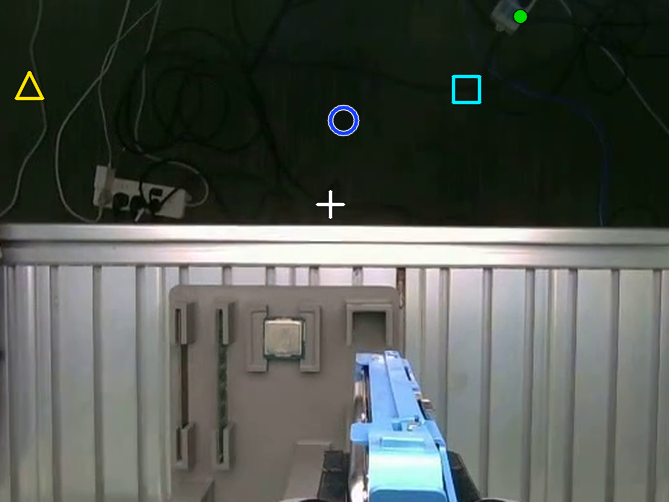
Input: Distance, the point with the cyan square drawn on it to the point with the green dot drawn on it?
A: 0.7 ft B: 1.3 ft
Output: A
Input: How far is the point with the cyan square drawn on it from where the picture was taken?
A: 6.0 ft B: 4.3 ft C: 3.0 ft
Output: B
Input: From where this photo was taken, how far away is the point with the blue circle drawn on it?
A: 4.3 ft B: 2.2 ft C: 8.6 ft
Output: A
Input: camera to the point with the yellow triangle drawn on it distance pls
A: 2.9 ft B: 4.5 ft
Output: B
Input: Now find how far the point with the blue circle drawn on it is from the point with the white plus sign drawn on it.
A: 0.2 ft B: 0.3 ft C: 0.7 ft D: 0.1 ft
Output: C
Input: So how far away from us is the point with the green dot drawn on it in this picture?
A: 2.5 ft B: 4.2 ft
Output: B
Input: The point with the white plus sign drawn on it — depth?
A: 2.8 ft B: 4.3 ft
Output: B
